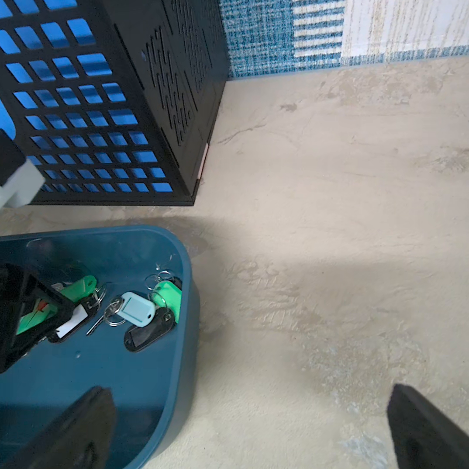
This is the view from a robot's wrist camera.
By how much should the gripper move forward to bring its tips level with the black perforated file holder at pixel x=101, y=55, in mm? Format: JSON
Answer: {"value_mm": 179}
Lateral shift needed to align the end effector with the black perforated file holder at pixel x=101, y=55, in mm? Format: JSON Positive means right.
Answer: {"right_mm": -108}
